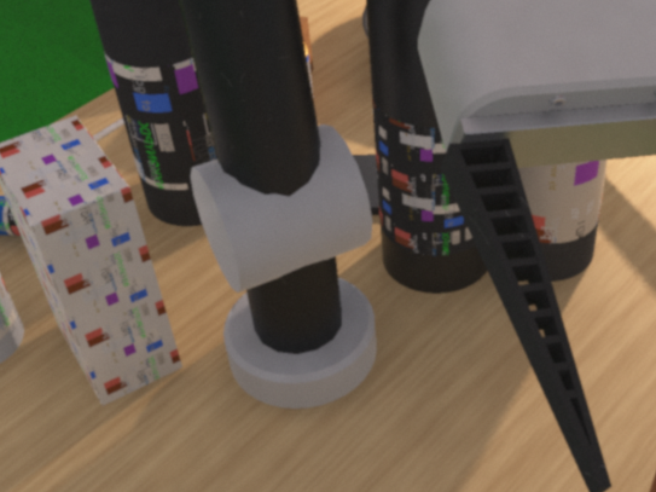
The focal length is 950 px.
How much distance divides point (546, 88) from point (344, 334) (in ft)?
1.311

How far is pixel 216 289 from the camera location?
2.479ft

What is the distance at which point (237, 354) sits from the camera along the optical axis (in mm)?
656

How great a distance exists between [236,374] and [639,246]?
1.099ft

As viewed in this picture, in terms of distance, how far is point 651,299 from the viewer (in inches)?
27.83

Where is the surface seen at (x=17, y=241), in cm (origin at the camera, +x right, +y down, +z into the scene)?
(-26.3, -0.4, 82.0)

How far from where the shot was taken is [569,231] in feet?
2.284

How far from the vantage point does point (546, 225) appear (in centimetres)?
69.3

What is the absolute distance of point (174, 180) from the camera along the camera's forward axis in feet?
2.568

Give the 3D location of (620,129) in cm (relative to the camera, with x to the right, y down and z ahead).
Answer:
(9.0, -3.6, 29.3)

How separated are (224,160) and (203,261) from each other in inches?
9.08

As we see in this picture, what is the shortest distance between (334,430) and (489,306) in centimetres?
16.0

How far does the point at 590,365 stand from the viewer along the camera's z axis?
66.5cm

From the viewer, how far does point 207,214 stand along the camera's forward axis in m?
0.599

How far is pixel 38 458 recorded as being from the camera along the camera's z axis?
64.8 centimetres

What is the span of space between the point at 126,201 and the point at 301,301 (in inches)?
5.00

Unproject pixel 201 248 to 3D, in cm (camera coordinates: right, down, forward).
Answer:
(-10.5, 0.2, 79.3)
